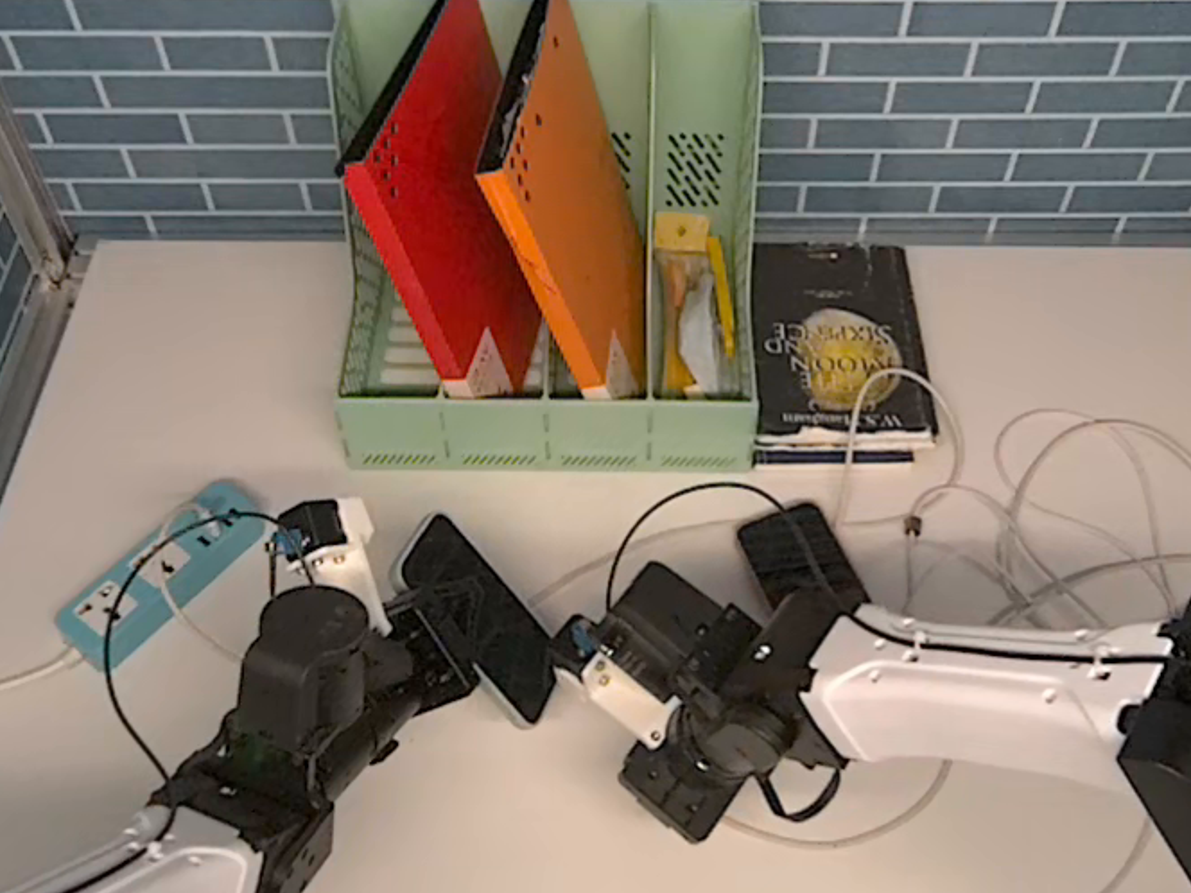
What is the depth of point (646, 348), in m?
1.040
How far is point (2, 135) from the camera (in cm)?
114.3
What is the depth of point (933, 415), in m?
1.081
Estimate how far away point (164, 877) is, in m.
0.579
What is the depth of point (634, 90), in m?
1.107
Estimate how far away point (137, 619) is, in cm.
95.6
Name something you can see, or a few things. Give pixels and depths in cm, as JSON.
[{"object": "orange folder", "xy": [547, 171], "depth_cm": 89.2}, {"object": "yellow small booklet", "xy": [698, 289], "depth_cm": 115.0}, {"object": "red folder", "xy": [411, 165], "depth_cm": 88.5}, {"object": "green plastic file organizer", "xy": [675, 85], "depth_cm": 109.0}]
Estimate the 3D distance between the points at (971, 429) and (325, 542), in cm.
56.5
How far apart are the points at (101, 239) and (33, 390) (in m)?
0.178
